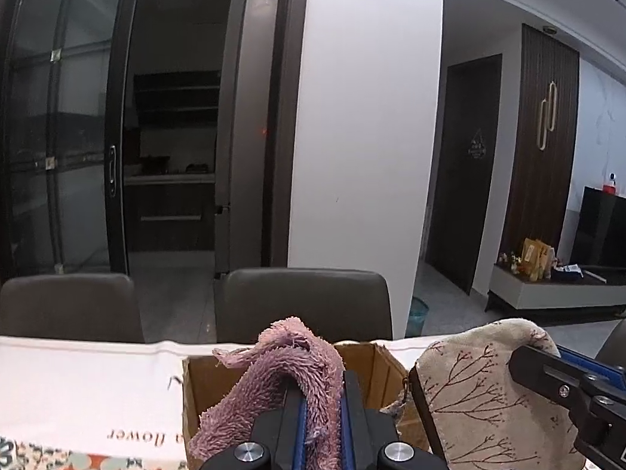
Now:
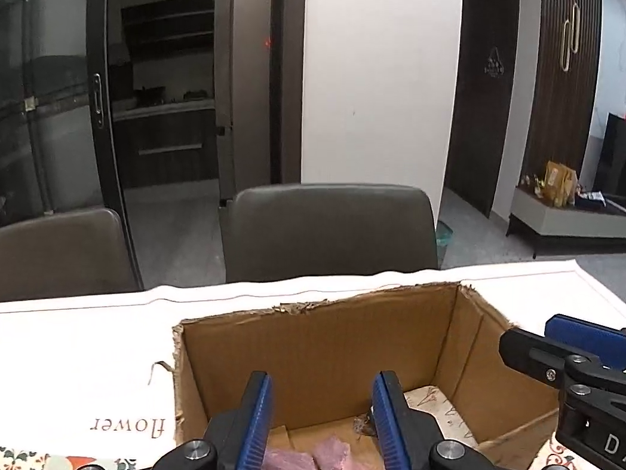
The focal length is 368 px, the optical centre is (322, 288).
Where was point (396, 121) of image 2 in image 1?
[375, 207]
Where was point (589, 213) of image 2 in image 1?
[566, 285]
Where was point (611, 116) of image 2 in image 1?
[587, 189]
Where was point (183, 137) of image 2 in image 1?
[183, 207]
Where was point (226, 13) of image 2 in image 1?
[229, 99]
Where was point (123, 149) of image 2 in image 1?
[126, 212]
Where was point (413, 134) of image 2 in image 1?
[390, 219]
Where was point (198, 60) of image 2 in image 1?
[201, 134]
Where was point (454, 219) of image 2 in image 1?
[433, 297]
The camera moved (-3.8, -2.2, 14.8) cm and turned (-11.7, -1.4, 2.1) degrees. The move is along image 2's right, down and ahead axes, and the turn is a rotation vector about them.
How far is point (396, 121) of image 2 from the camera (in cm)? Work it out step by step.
In image 1: (375, 207)
Lens distortion: too large to triangulate
Depth ≈ 124.9 cm
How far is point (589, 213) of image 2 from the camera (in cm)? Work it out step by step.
In image 1: (566, 285)
Lens distortion: too large to triangulate
Depth ≈ 208.0 cm
